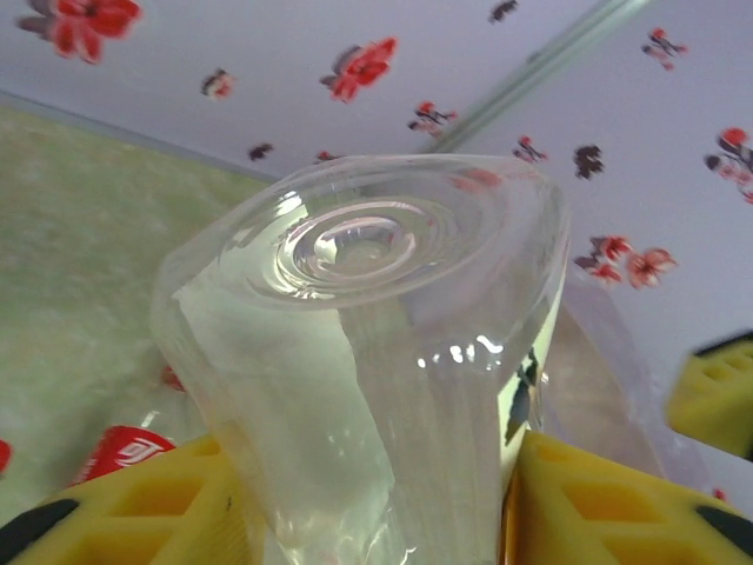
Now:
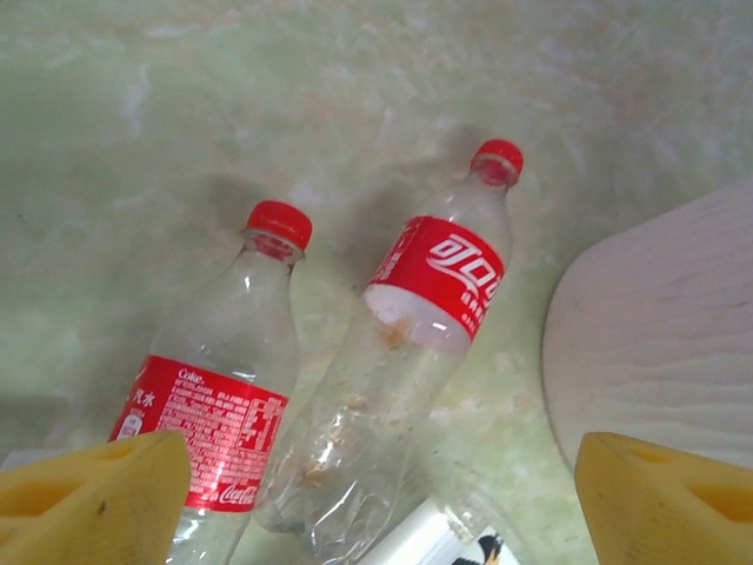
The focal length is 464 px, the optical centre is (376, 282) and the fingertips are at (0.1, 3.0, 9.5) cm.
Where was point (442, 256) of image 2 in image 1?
[130, 455]
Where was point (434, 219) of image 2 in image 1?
[126, 427]
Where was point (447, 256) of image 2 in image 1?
[134, 455]
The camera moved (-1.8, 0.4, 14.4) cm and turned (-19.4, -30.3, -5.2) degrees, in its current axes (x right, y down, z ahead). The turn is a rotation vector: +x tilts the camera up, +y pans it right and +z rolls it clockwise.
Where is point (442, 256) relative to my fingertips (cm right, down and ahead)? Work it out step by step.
Match in image 1: (130, 455)
Lens distortion: too large to triangulate
Depth by eye ≈ 22.4 cm
Right of the camera = (x - centre x) · depth / focal length = (442 - 376) · 22.4 / 464 = 3.2 cm
Down from the camera = (y - centre y) · depth / focal length = (256 - 282) · 22.4 / 464 = -1.3 cm
From the fingertips = (right, down, depth) - fingertips = (3.2, -1.3, 22.4) - (0.1, 3.0, 9.5) = (3.1, -4.3, 12.9) cm
Is that point where the fingertips would close? no
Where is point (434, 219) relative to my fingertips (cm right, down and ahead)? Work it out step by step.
Match in image 1: (126, 427)
Lens distortion: small, but there's too little parallax to triangulate reliably
Depth by eye ≈ 23.6 cm
Right of the camera = (x - centre x) · depth / focal length = (434 - 376) · 23.6 / 464 = 3.0 cm
Down from the camera = (y - centre y) · depth / focal length = (219 - 282) · 23.6 / 464 = -3.2 cm
From the fingertips = (right, down, depth) - fingertips = (3.0, -3.2, 23.6) - (0.1, 3.0, 9.5) = (2.9, -6.2, 14.1) cm
Is that point where the fingertips would close? no
